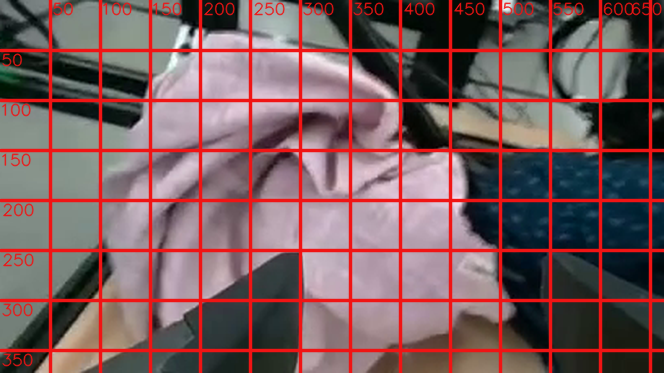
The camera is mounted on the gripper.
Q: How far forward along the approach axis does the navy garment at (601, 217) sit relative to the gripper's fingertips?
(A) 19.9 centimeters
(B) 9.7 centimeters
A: A
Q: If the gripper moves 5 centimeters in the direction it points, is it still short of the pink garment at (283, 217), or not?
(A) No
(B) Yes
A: B
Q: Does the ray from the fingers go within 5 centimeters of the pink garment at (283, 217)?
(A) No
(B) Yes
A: A
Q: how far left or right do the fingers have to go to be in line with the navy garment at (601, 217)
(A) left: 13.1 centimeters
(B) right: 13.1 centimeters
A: B
